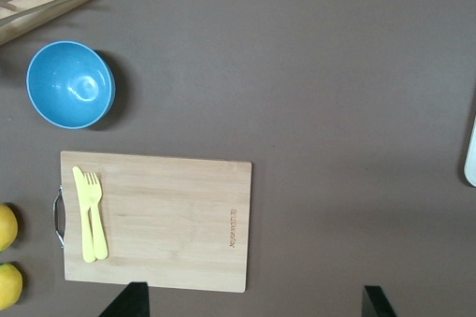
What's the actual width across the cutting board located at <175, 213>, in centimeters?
32.4 centimeters.

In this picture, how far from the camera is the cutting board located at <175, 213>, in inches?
25.0 inches.

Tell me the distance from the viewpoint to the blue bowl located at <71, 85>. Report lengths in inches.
23.5 inches.

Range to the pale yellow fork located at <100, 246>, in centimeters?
63.9 centimeters.

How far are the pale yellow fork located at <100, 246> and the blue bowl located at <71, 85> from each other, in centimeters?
28.1 centimeters.

